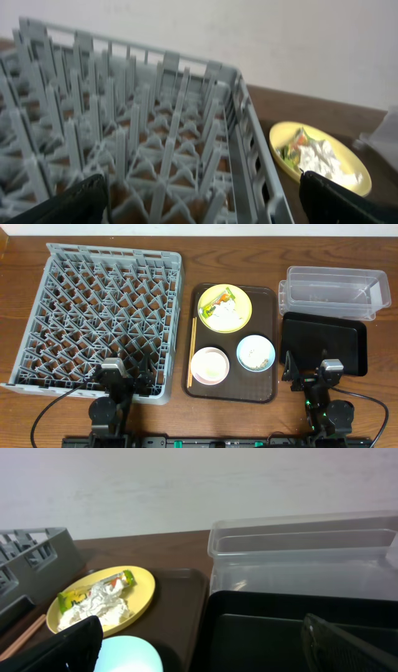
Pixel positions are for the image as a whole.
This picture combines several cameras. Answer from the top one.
Input: If I wanted my jaws lined up with the plate seen at (345, 171), how far would I slide sideways?
[A] left 27 cm
[B] right 27 cm
Output: [B]
Input: How far should I advance the hand so its fingertips are level with the plate seen at (345, 171)?
[A] 11 cm
[B] 5 cm
[C] 22 cm
Output: [C]
